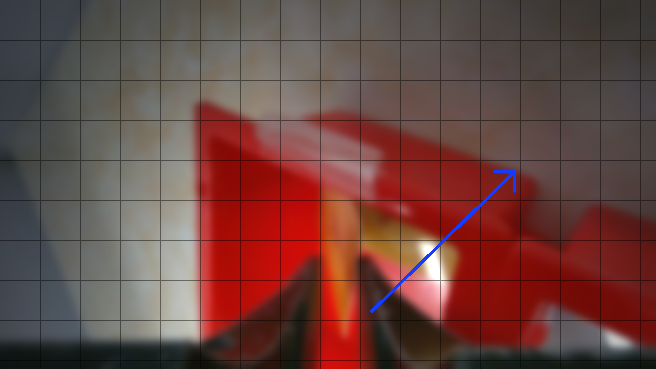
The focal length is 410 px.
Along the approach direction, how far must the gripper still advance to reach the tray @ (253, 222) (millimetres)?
34 millimeters.
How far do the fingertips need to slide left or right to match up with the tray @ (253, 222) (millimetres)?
40 millimeters to the left.
